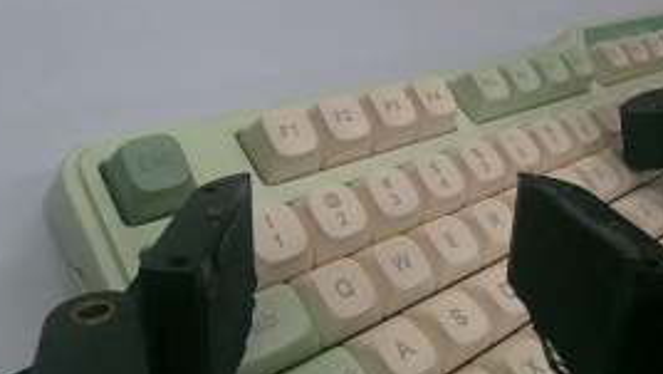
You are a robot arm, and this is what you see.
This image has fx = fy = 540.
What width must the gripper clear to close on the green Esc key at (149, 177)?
1.9 cm
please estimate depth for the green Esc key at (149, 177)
It's about 12.4 cm away.
